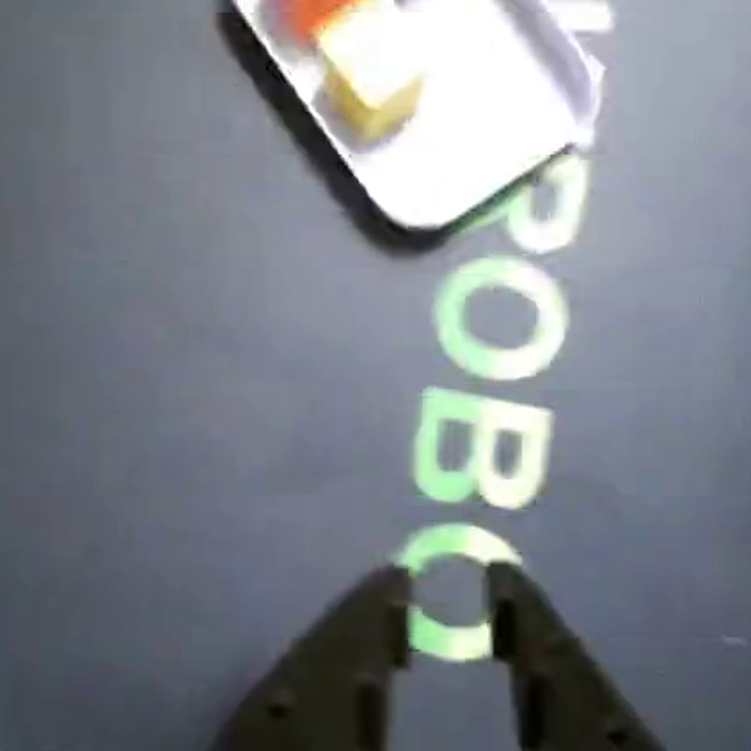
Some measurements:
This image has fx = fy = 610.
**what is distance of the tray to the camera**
7.9 inches

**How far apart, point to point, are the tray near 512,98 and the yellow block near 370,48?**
2.0 inches

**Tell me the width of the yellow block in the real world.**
1.2 inches

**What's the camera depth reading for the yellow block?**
6.9 inches

